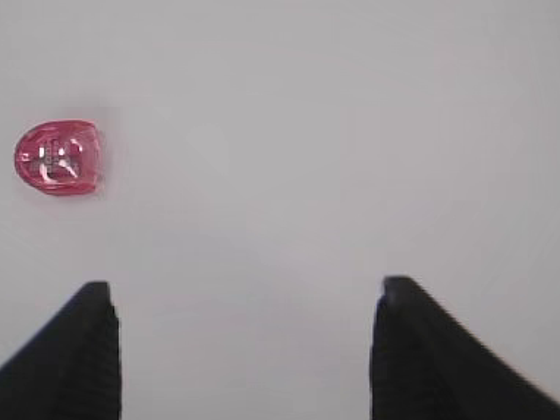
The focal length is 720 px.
Rotating the image by a half turn, which half holds the pink sharpener, right or left?
(1) right (2) left

1

From the camera's view, to sweep the pink sharpener away from the gripper, do you sweep to the right?
(1) no (2) yes

1

